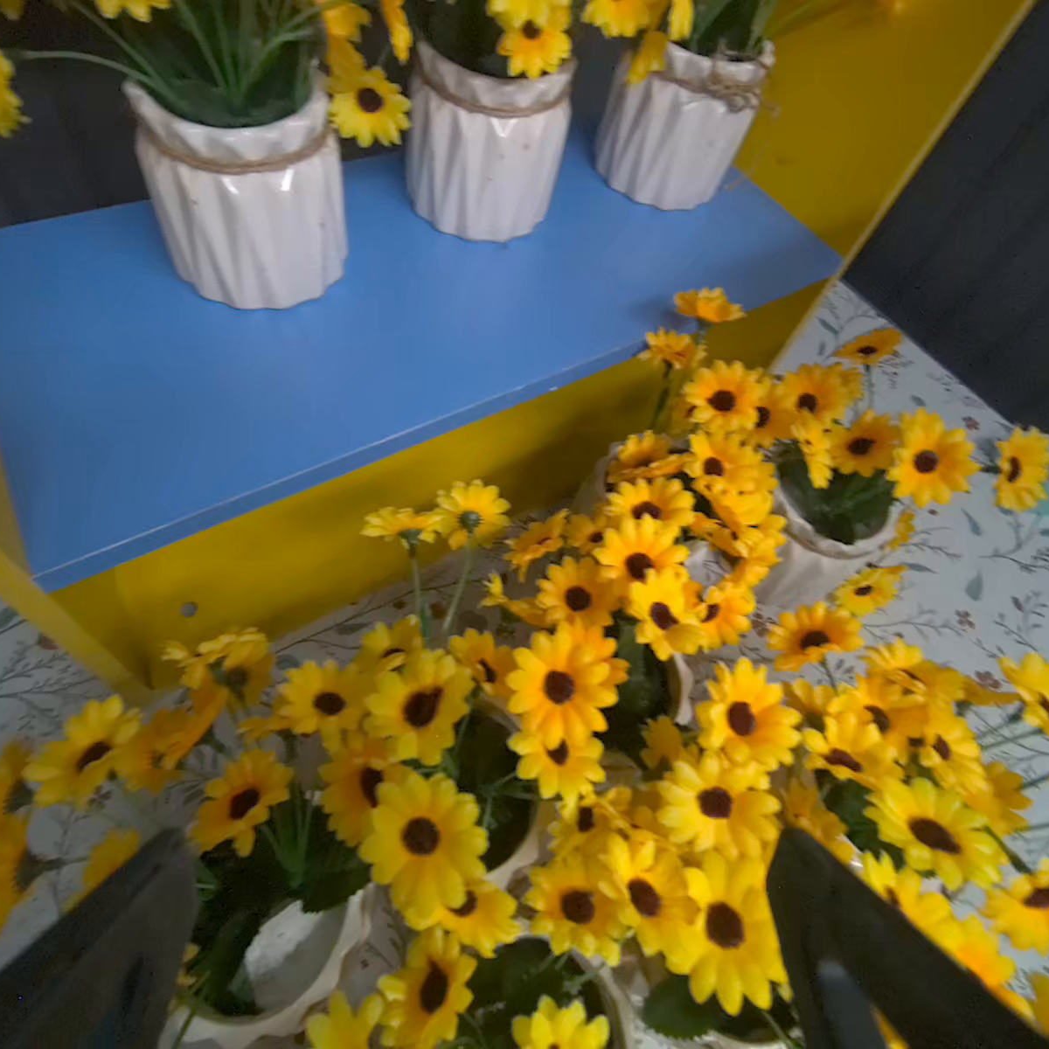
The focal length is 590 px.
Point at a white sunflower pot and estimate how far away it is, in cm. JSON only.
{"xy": [247, 187], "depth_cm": 25.3}
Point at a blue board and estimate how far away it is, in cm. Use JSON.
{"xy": [172, 409], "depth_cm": 26.3}
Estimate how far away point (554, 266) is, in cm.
35.2
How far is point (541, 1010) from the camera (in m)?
0.184
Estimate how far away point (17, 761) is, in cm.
20.9
